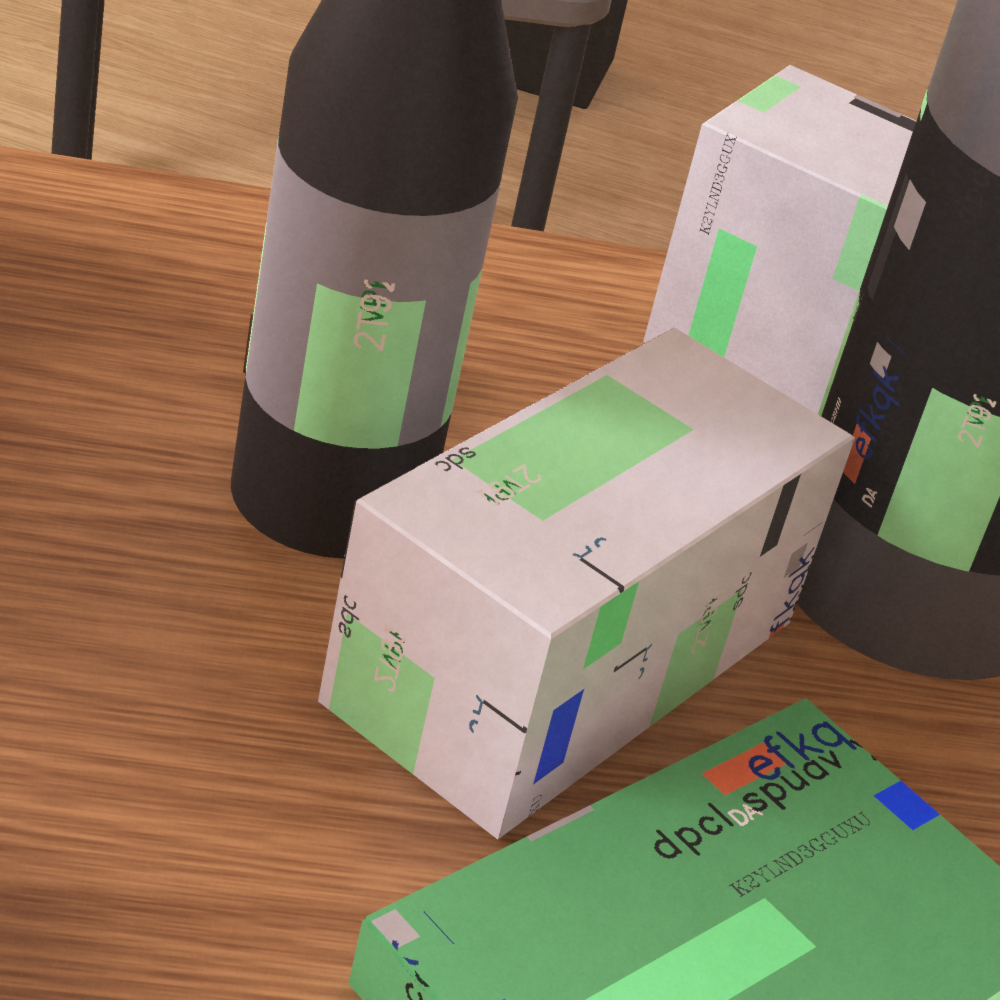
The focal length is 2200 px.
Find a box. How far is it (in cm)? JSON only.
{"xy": [576, 573], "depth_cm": 53.4}
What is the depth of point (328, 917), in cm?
52.6
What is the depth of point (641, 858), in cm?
52.8
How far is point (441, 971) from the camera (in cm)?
49.0
